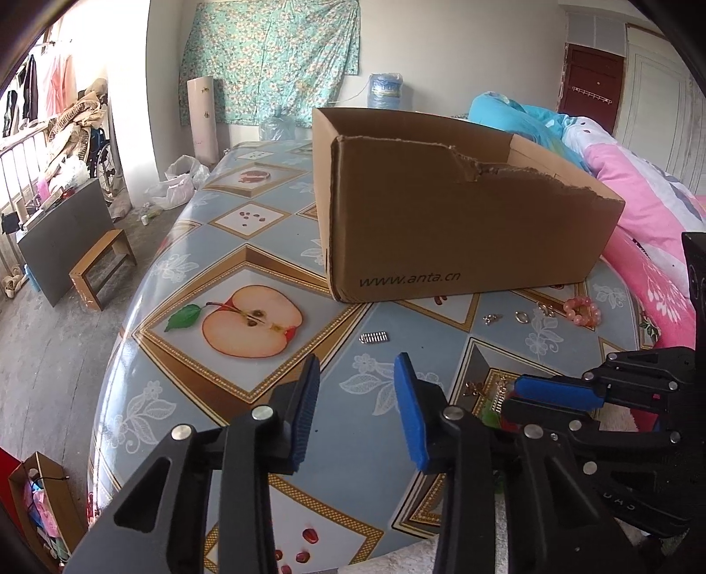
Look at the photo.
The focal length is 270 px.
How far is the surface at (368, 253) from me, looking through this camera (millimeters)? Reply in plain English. Looking through the camera, the surface at (368, 253) is about 165 millimeters away.
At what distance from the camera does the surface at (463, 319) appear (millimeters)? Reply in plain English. From the viewpoint of this photo, the surface at (463, 319) is 193 millimeters away.
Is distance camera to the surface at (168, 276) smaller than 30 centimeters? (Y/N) Y
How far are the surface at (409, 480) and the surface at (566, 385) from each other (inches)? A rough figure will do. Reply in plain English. Measured point to point, the surface at (409, 480) and the surface at (566, 385) are 4 inches apart.
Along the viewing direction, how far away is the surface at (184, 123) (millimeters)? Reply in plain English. The surface at (184, 123) is at a depth of 1421 millimeters.
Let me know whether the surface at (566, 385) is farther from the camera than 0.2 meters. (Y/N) N
